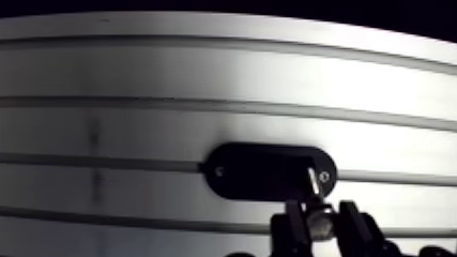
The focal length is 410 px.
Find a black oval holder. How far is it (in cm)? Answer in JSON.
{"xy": [254, 172], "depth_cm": 31.8}
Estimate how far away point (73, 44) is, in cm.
30.2
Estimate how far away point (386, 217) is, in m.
0.342
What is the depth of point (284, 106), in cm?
32.2
